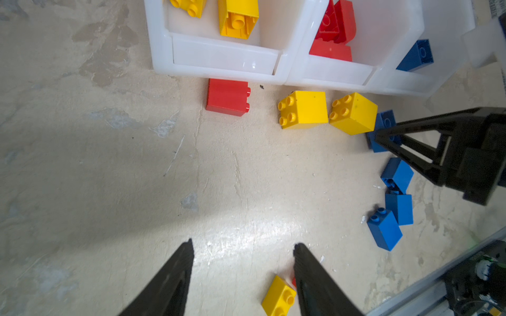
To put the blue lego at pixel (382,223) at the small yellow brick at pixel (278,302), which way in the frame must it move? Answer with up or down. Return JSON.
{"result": "down"}
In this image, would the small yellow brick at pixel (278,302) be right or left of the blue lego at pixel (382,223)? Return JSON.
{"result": "left"}
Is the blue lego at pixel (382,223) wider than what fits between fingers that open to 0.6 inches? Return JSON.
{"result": true}
